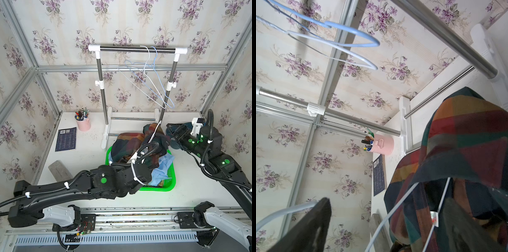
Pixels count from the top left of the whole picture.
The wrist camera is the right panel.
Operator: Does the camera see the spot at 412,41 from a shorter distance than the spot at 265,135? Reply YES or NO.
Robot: YES
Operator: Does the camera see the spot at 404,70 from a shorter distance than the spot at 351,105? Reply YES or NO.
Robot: YES
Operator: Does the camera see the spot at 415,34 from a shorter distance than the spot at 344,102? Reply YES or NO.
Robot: YES
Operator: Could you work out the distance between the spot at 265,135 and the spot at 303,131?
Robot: 7 in
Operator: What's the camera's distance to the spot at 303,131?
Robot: 33 in
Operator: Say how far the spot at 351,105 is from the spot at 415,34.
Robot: 18 in
